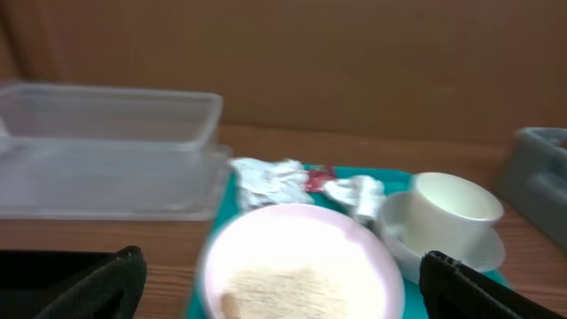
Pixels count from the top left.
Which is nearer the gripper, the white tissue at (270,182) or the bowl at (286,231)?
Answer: The bowl
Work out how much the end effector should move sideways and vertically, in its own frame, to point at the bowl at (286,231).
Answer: 3 mm to the right and 142 mm down
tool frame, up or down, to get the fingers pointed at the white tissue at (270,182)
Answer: Down
